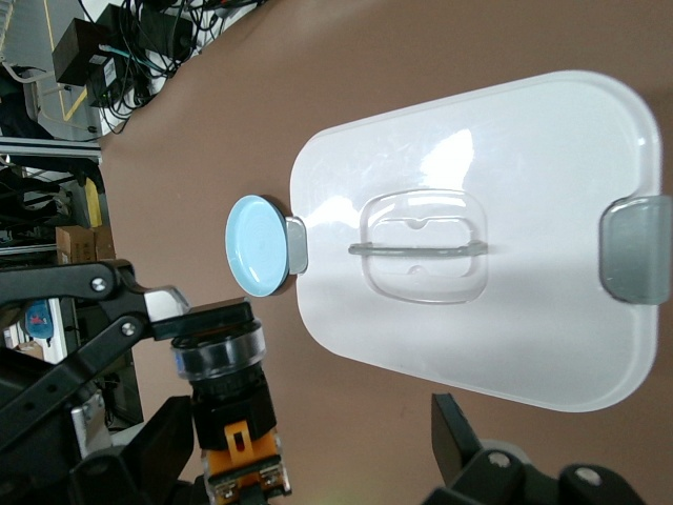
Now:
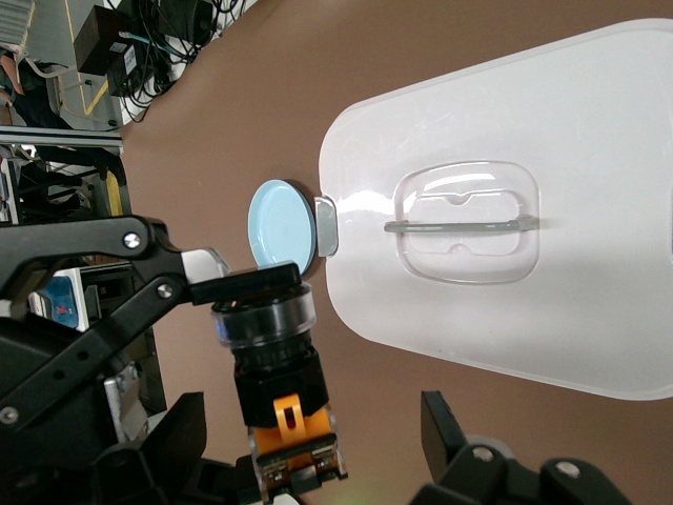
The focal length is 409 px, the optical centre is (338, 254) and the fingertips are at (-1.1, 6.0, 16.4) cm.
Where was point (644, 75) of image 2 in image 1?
[572, 120]
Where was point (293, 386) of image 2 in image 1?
[242, 413]
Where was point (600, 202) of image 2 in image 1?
[539, 231]
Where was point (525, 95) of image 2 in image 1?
[474, 131]
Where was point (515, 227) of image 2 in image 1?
[466, 253]
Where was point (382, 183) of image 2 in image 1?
[348, 206]
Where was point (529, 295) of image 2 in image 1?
[479, 314]
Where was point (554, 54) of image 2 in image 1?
[498, 96]
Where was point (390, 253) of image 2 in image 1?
[356, 272]
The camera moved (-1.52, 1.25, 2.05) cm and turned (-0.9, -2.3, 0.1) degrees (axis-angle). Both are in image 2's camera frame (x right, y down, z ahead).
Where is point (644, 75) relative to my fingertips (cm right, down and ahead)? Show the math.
Match in image 1: (572, 120)
Lens distortion: small
Without the rotation = (572, 120) rotated by (0.9, 2.3, -0.1) degrees = (595, 109)
Disparity in x = 595 - 644 = -49 px
Pixels from centre = 595 - 338 = 257 px
Depth = (focal length · move right - pixels from centre · move ahead) / disparity = (409 · (-1.52) - 257 · 2.05) / (-49) = (-621.68 - 526.85) / (-49) = -1148.53 / (-49) = 23.4 cm
Right of the camera ≈ 17.7 cm
Down from the camera ≈ -10.4 cm
From the fingertips = (right, down, depth) - fingertips = (17.7, -10.4, 23.4) - (-1.1, 6.0, 16.4) = (18.8, -16.4, 7.0) cm
If I closed now, would that point be between the fingertips? no
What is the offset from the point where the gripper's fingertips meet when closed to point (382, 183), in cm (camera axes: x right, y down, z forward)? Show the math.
Match in image 1: (348, 206)
Lens distortion: small
Without the rotation = (348, 206) rotated by (0.9, 2.3, -0.1) degrees = (364, 199)
Disparity in x = 364 - 382 = -18 px
Pixels from centre = 364 - 338 = 26 px
Depth = (focal length · move right - pixels from centre · move ahead) / disparity = (409 · (-1.52) - 26 · 2.05) / (-18) = (-621.68 - 53.3) / (-18) = -674.98 / (-18) = 37.5 cm
Right of the camera = (x - centre x) · depth / focal length = (382 - 338) · 37.5 / 409 = 4.0 cm
Down from the camera = (y - centre y) · depth / focal length = (183 - 254) · 37.5 / 409 = -6.5 cm
From the fingertips = (right, down, depth) - fingertips = (4.0, -6.5, 37.5) - (-1.1, 6.0, 16.4) = (5.1, -12.5, 21.1) cm
If I closed now, would that point be between the fingertips? no
